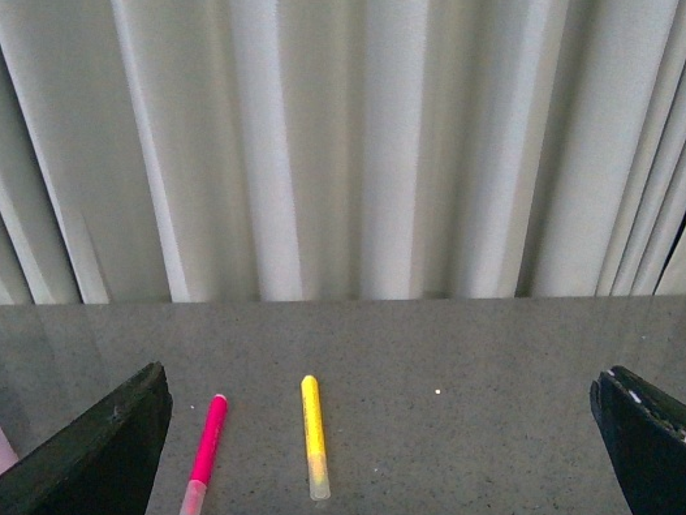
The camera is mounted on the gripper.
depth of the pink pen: 427 millimetres
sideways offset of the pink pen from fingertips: left 113 millimetres
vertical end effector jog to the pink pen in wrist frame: down 285 millimetres
